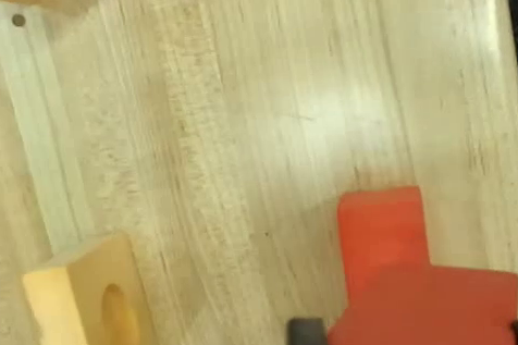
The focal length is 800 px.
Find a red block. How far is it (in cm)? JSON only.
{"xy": [384, 243], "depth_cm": 33.5}
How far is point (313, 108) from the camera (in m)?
0.37
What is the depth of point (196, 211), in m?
0.39
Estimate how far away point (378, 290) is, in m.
0.19
